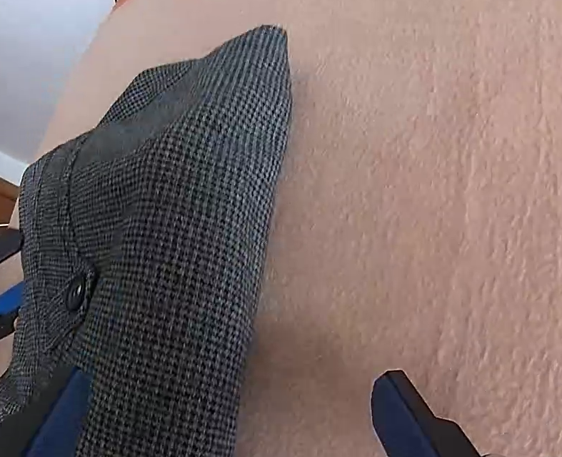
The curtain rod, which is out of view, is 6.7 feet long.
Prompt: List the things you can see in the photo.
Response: A dark checked garment with a button, a pinkish-tan fabric surface, parts of a black and blue gripper, and a bit of pale wall are in view.

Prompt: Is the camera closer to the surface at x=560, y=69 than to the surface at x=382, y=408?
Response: nope

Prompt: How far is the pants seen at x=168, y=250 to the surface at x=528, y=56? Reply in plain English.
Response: Close to 158 mm.

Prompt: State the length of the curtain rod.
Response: The curtain rod is 6.7 feet long.

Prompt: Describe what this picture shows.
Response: A piece of dark grey checked clothing lies folded on a soft pinkish-tan surface, with the tips of a gripper reaching in from the bottom.

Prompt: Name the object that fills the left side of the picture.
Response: A folded, dark checked garment

